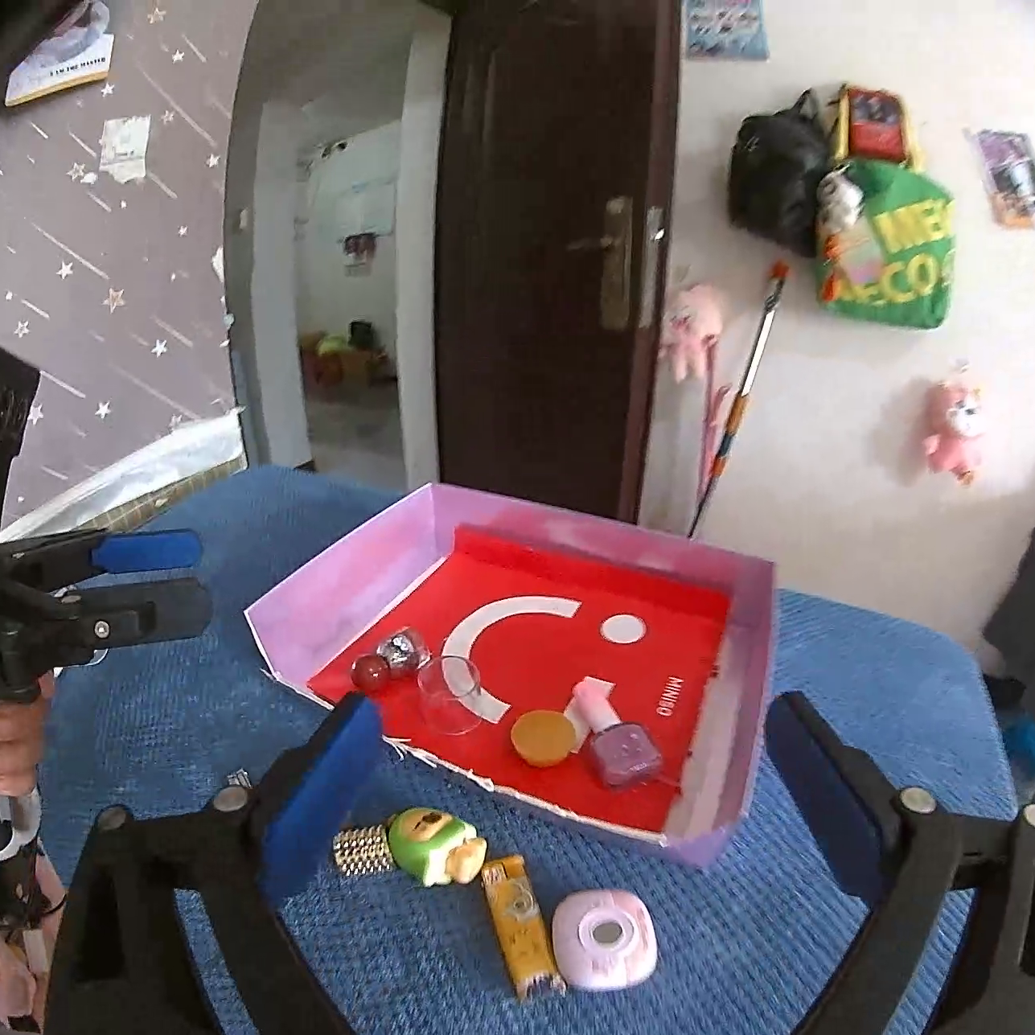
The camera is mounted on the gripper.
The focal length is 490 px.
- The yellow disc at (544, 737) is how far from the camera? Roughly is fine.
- 28 cm
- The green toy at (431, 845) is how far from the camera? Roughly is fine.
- 20 cm
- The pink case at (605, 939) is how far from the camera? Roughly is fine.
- 17 cm
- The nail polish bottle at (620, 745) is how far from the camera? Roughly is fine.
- 27 cm
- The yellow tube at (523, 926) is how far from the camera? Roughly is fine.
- 19 cm
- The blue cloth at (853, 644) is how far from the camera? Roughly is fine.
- 38 cm
